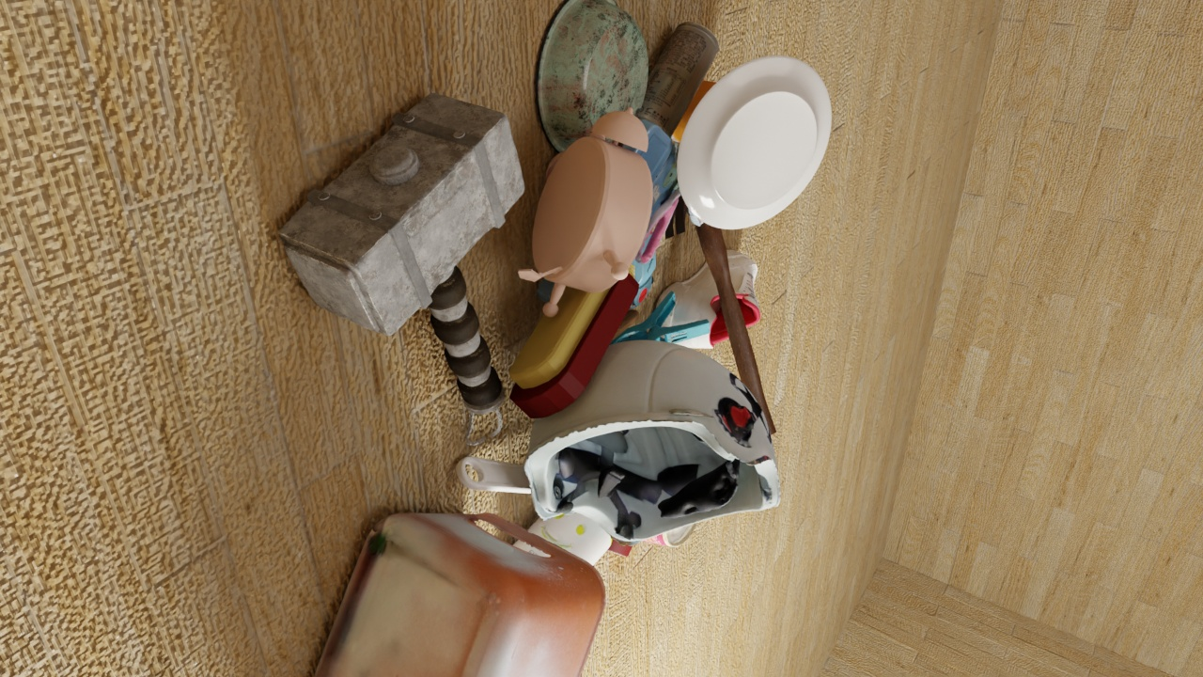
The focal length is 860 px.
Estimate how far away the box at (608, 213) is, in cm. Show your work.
Edge pixels: (629, 110), (550, 316)
Physical size parallel to the image plane: about 22.8 cm
Apparent size = sqrt((629 - 550)^2 + (316 - 110)^2) = 221 px
Distance = focal length * physical size / apparent size = 860 * 22.8 / 221 = 88.7 cm
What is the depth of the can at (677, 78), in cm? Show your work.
Edge pixels: (701, 25), (650, 121)
Physical size parallel to the image plane: about 11.6 cm
Apparent size = sqrt((701 - 650)^2 + (121 - 25)^2) = 109 px
Distance = focal length * physical size / apparent size = 860 * 11.6 / 109 = 91.5 cm
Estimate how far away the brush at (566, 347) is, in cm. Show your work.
Edge pixels: (632, 273), (529, 418)
Physical size parallel to the image plane: about 16.5 cm
Apparent size = sqrt((632 - 529)^2 + (418 - 273)^2) = 178 px
Distance = focal length * physical size / apparent size = 860 * 16.5 / 178 = 79.7 cm
